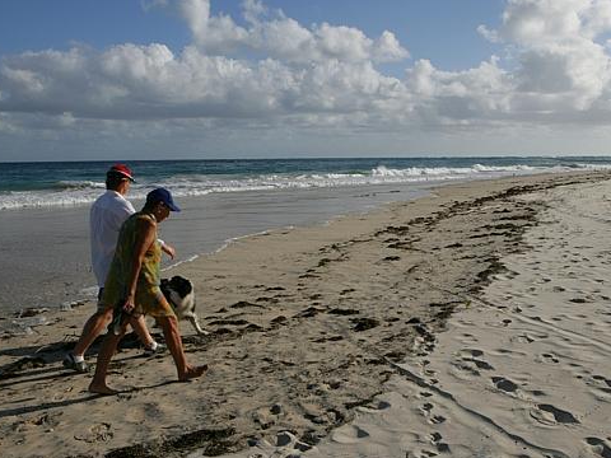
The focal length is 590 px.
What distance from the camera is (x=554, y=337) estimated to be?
16.2 feet

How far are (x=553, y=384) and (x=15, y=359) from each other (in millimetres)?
4498

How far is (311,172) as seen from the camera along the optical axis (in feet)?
178

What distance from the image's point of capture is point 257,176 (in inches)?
1843

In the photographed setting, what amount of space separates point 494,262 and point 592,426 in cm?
498

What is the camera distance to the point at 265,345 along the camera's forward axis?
5.39 metres

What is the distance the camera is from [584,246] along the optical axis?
29.2 ft

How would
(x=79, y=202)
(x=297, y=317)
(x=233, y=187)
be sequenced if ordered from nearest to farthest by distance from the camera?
1. (x=297, y=317)
2. (x=79, y=202)
3. (x=233, y=187)

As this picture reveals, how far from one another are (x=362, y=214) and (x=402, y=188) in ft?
45.6

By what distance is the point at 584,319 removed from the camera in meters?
5.36

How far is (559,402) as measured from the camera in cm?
371

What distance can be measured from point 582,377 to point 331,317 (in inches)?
106

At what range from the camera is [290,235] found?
41.9 feet

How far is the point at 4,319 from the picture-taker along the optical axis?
22.0 feet

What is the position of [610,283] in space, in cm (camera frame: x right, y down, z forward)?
(343, 61, 658)

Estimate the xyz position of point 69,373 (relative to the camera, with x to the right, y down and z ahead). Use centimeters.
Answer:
(-195, 119, 489)

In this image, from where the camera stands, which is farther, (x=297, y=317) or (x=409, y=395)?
(x=297, y=317)

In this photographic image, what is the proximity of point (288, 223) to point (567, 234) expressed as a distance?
23.4ft

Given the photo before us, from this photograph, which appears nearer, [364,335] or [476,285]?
[364,335]

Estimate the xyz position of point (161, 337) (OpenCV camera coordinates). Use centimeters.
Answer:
(-142, 107, 580)

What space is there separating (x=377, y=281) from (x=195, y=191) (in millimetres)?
22613

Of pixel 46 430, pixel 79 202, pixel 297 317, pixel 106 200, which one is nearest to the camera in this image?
pixel 46 430
